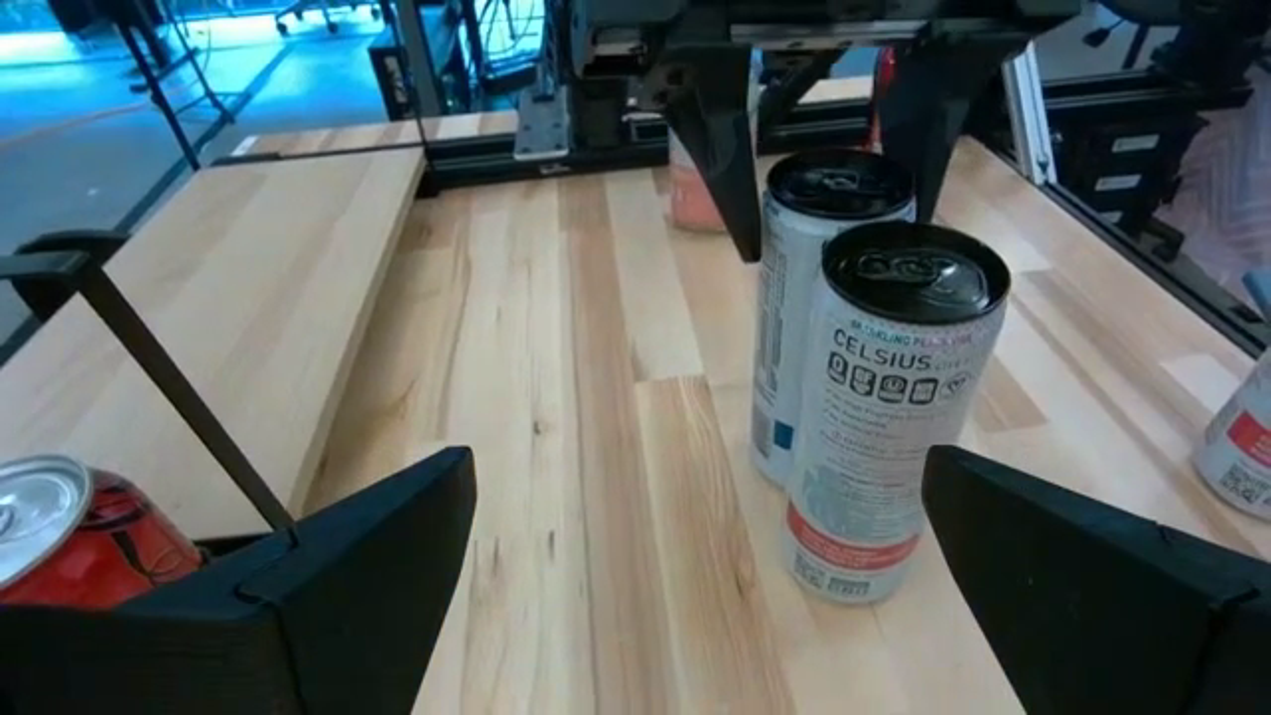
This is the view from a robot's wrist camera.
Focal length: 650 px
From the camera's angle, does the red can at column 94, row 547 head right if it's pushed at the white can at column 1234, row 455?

yes

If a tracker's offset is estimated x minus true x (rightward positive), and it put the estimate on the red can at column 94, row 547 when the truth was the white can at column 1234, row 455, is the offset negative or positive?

negative

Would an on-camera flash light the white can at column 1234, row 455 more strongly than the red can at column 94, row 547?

no

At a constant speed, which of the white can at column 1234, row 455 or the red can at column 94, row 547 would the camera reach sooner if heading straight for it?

the red can

